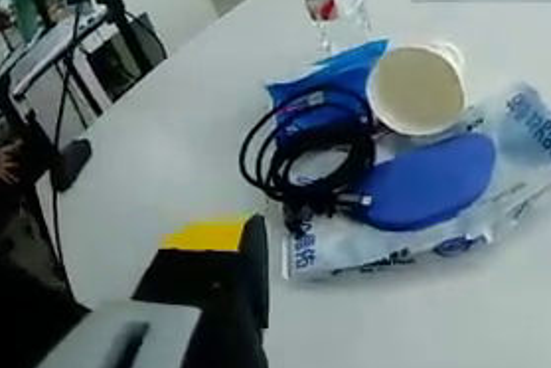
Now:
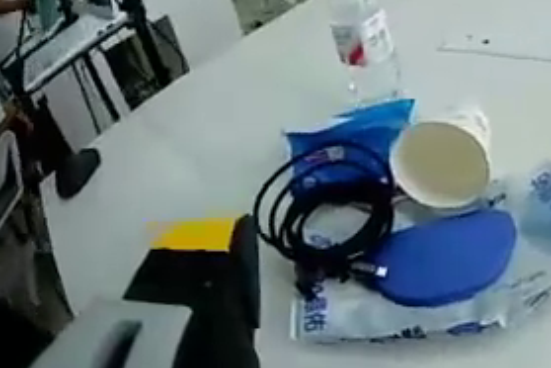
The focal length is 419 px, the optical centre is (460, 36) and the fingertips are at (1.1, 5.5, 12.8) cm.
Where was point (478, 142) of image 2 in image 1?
[451, 65]
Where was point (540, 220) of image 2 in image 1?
[516, 137]
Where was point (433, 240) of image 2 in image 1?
[414, 168]
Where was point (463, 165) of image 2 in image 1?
[437, 90]
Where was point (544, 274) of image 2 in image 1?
[524, 185]
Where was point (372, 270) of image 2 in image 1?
[357, 199]
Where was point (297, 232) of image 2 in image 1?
[283, 175]
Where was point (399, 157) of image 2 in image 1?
[376, 88]
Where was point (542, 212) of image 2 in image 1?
[518, 130]
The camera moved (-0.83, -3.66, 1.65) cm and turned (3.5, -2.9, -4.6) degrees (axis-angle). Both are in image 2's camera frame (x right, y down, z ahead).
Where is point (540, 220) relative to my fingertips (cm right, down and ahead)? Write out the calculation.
In image 1: (516, 137)
Lens distortion: too large to triangulate
Depth by eye ≈ 28.1 cm
Right of the camera ≈ 5.8 cm
Down from the camera ≈ 13.4 cm
Offset = (right, down, depth) - fingertips = (5.8, 13.4, 28.1) - (1.1, 5.5, 12.8) = (4.7, 7.9, 15.3) cm
Between the fingers? no
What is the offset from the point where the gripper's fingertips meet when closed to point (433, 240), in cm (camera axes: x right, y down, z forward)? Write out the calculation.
In image 1: (414, 168)
Lens distortion: too large to triangulate
Depth by eye ≈ 28.6 cm
Right of the camera ≈ -2.1 cm
Down from the camera ≈ 15.2 cm
Offset = (right, down, depth) - fingertips = (-2.1, 15.2, 28.6) - (1.1, 5.5, 12.8) = (-3.2, 9.7, 15.8) cm
Between the fingers? no
